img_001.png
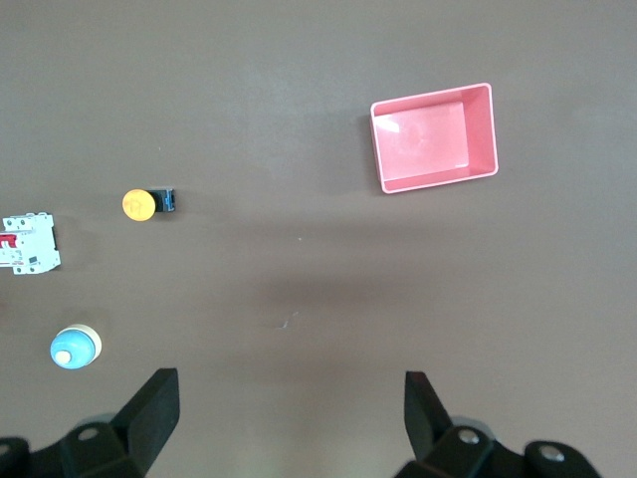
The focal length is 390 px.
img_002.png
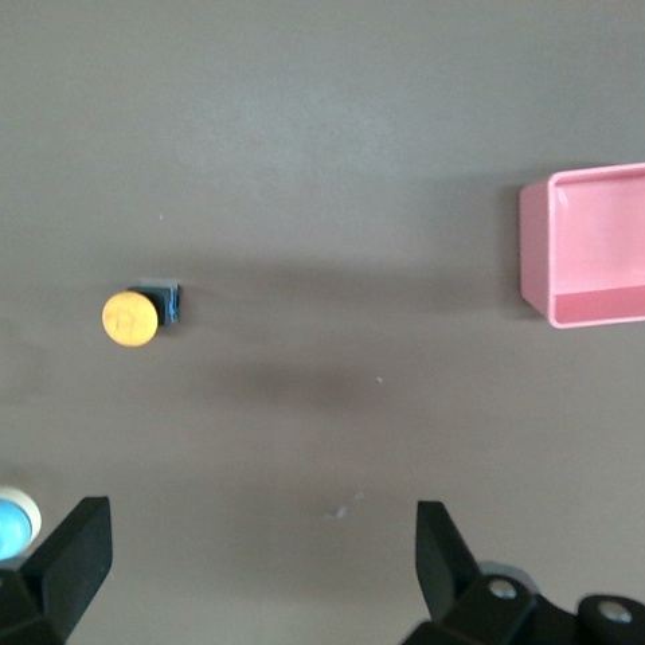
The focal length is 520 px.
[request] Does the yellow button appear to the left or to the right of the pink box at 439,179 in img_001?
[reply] left
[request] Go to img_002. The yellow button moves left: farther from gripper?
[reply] Yes
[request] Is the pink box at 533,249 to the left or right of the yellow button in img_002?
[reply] right
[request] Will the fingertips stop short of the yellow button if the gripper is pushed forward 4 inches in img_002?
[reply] Yes
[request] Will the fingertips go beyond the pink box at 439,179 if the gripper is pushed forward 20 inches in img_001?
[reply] Yes
